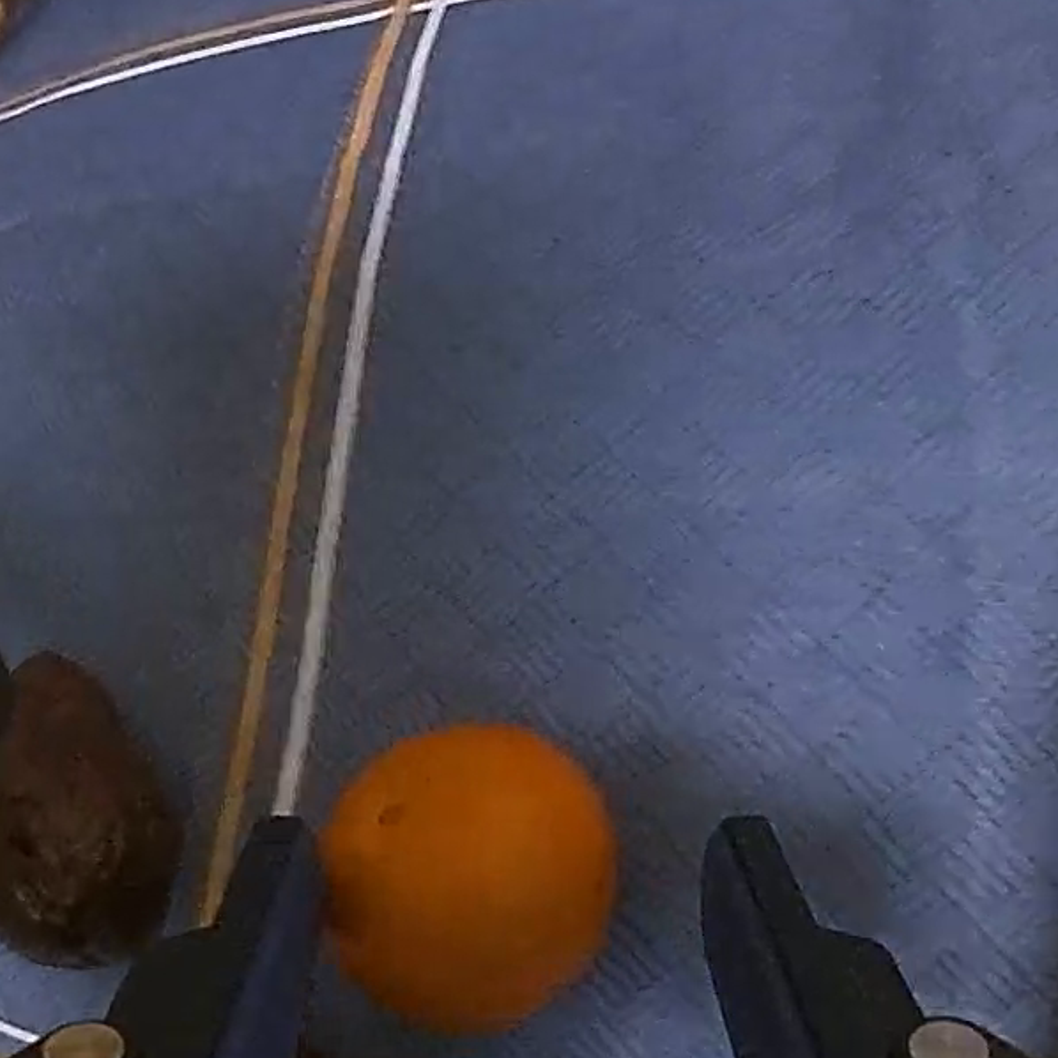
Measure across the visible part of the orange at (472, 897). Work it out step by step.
True span ~ 3.8 cm
Edge pixels: (456, 725), (485, 1030)
Apparent span = sqrt((485 - 456)**2 + (1030 - 725)**2) = 306 px
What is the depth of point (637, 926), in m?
0.138
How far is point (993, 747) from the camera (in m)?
0.130
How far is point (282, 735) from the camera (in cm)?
16.7
